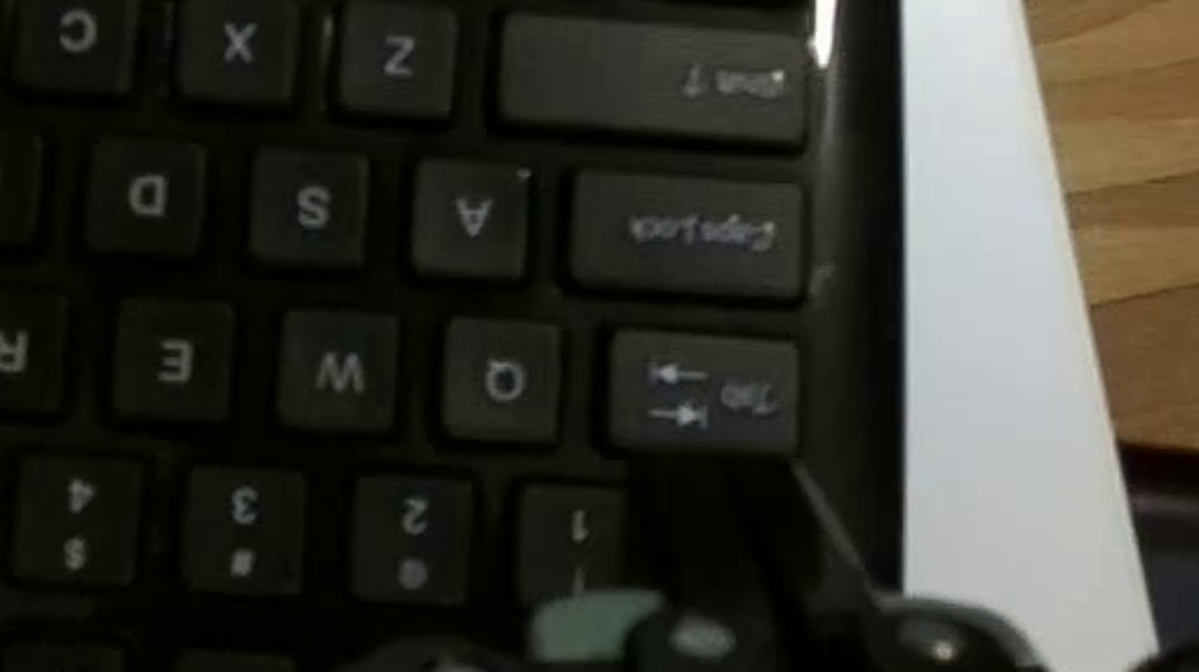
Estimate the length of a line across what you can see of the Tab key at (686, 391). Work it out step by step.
True size: about 2.2 cm
Endpoints: (607, 389), (797, 395)
Apparent size = sqrt((797 - 607)^2 + (395 - 389)^2) = 190 px
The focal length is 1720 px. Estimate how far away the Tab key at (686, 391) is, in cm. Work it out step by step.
Depth = focal length * true size / apparent size = 1720 * 2.2 / 190 = 19.9 cm
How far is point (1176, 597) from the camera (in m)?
0.271
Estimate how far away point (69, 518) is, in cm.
19.4
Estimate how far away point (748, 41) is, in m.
0.207
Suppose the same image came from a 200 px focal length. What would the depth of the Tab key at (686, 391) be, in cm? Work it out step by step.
Depth = focal length * true size / apparent size = 200 * 2.2 / 190 = 2.3 cm
